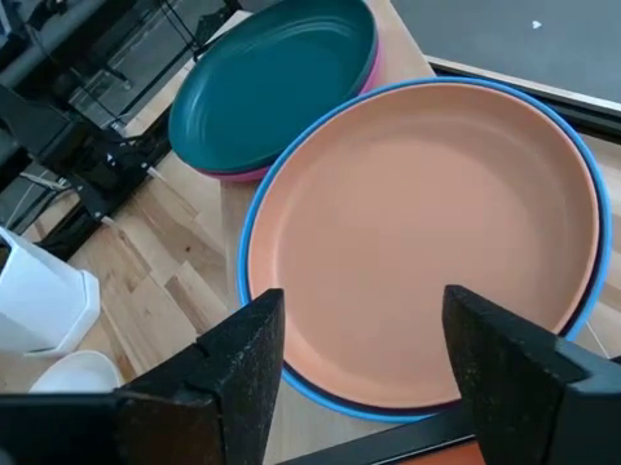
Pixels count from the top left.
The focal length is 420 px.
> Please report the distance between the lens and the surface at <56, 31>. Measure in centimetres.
Roughly 86.6 cm from the viewpoint.
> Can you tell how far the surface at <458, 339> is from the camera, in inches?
It's 3.6 in away.
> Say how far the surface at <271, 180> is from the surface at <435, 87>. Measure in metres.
About 0.117 m, straight-line.
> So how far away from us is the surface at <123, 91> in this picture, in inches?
Roughly 116.7 in.
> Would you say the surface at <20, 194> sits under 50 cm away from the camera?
no
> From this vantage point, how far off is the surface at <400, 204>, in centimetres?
Approximately 25.0 cm.
